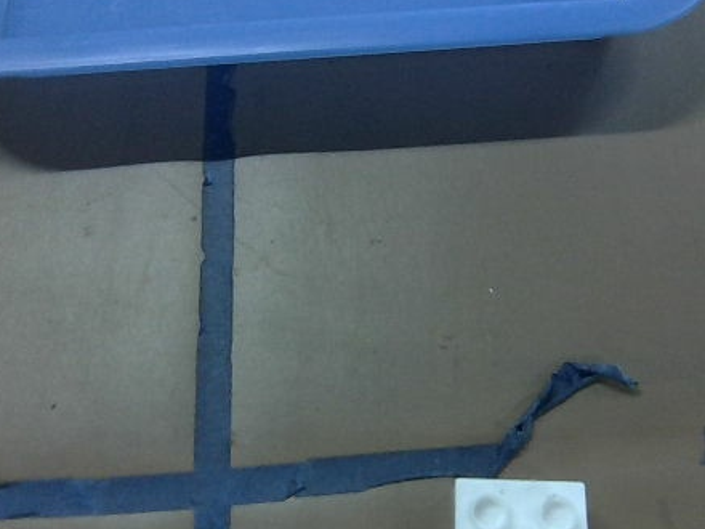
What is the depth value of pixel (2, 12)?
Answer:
27.7 cm
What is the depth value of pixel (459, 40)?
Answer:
21.7 cm
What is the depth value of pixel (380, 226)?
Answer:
23.2 cm
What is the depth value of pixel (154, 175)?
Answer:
24.6 cm
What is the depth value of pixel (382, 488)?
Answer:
20.0 cm
